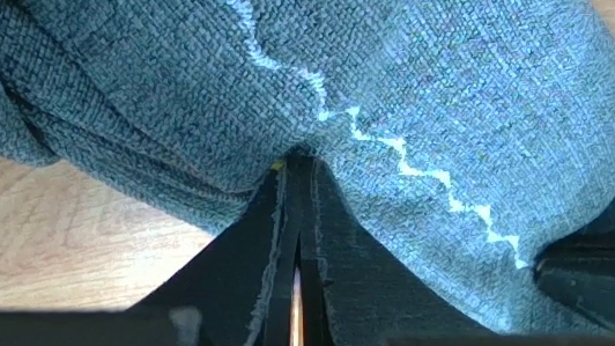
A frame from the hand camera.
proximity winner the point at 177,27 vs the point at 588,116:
the point at 177,27
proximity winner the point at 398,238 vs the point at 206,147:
the point at 206,147
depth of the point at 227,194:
14.6 centimetres
